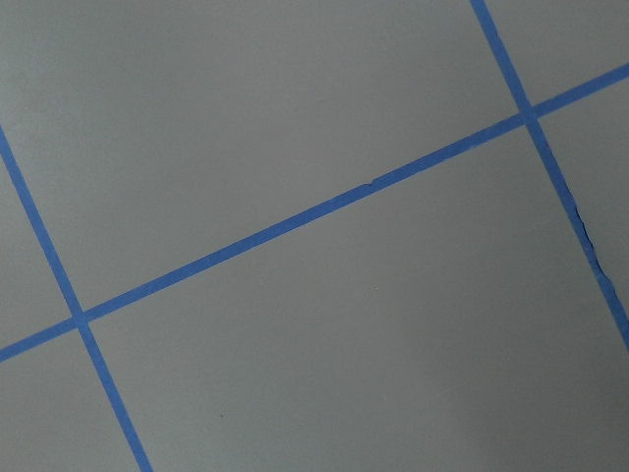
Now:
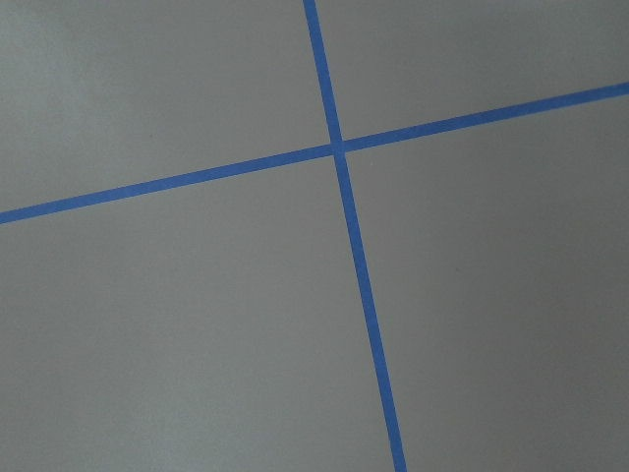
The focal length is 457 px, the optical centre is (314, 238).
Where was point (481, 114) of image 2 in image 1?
[208, 256]
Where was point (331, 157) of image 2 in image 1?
[76, 330]
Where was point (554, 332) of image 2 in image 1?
[331, 457]
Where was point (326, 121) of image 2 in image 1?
[62, 295]
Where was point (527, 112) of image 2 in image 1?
[252, 245]
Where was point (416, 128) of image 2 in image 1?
[149, 284]
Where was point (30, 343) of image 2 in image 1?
out of view
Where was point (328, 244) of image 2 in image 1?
[94, 416]
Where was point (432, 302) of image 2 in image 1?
[207, 452]
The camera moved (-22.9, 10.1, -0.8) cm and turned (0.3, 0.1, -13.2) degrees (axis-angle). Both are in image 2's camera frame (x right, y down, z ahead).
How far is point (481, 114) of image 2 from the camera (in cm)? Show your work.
Same point in image 1: (208, 256)
Lens distortion: small
Without the rotation = (208, 256) rotated by (-0.3, -0.1, 13.2) degrees = (206, 234)
Disparity in x = 206 - 481 = -275 px
Pixels from centre = 206 - 314 = -108 px
Depth = (focal length * move right - pixels from centre * move ahead) / disparity = (457 * (-22.9) - (-108) * (-0.8)) / (-275) = (-10465.3 - 86.4) / (-275) = -10551.7 / (-275) = 38.4 cm
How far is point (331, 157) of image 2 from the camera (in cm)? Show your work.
Same point in image 1: (76, 330)
Lens distortion: small
Without the rotation = (76, 330) rotated by (-0.3, -0.1, 13.2) degrees = (60, 276)
Disparity in x = 60 - 331 = -271 px
Pixels from centre = 60 - 314 = -254 px
Depth = (focal length * move right - pixels from centre * move ahead) / disparity = (457 * (-22.9) - (-254) * (-0.8)) / (-271) = (-10465.3 - 203.2) / (-271) = -10668.5 / (-271) = 39.4 cm
